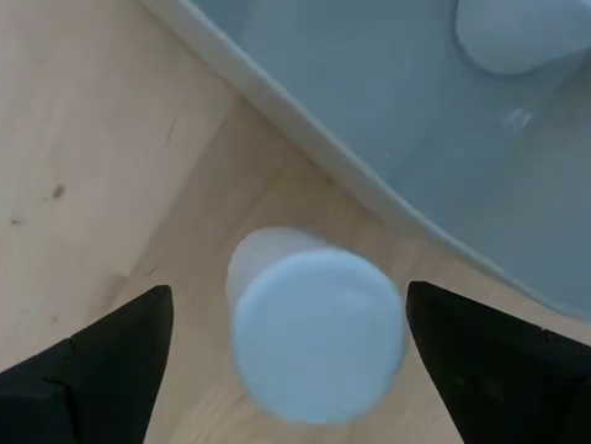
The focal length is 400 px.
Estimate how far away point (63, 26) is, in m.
0.137
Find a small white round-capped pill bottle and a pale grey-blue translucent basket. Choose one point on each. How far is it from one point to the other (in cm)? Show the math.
Small white round-capped pill bottle: at (315, 327), depth: about 7.9 cm
Pale grey-blue translucent basket: at (347, 147), depth: about 14.7 cm
Gap across the image: about 5.4 cm
Depth gap = 14.7 - 7.9 = 6.8 cm
Distance = sqrt(gap across the image^2 + depth gap^2) = sqrt(5.4^2 + 6.8^2) = 8.7 cm
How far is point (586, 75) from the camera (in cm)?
14.7
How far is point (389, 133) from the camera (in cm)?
14.9
